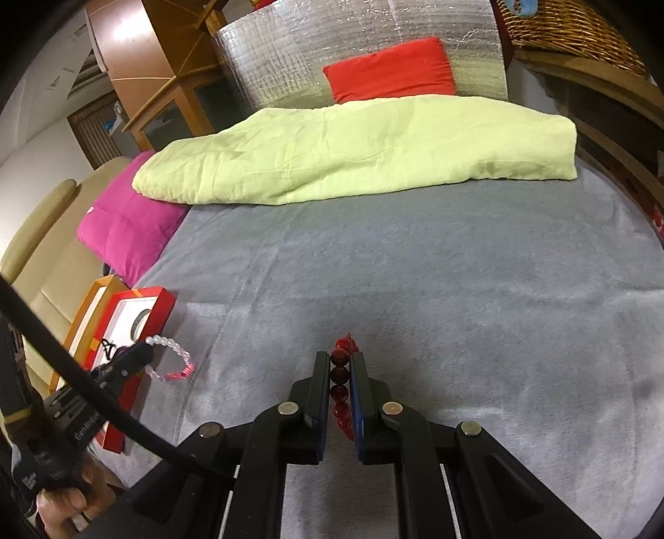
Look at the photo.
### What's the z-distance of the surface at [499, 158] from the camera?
About 26.7 cm

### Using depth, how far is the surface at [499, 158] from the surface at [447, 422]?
About 33.8 cm

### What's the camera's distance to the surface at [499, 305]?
About 19.2 cm

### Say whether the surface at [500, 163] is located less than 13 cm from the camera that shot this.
No

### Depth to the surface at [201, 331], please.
About 28.8 cm

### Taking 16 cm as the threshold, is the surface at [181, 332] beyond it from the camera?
Yes

